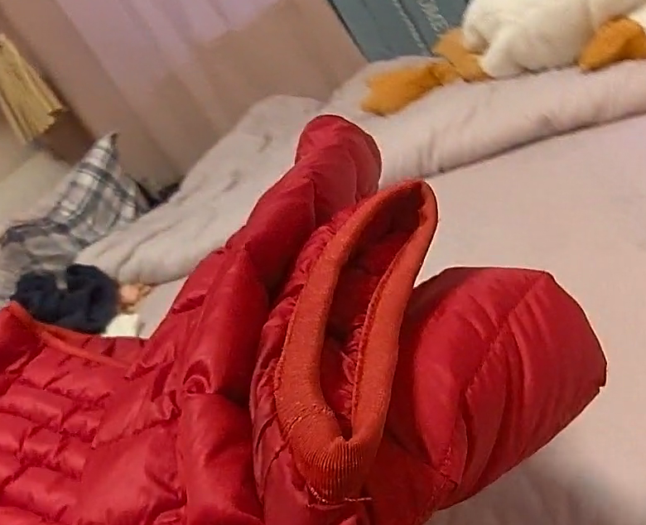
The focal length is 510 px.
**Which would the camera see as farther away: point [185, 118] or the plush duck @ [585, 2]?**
Out of point [185, 118] and the plush duck @ [585, 2], the one further from the camera is point [185, 118].

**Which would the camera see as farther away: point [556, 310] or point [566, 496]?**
Out of point [556, 310] and point [566, 496], the one further from the camera is point [566, 496].

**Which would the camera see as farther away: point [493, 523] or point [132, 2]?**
Out of point [493, 523] and point [132, 2], the one further from the camera is point [132, 2].

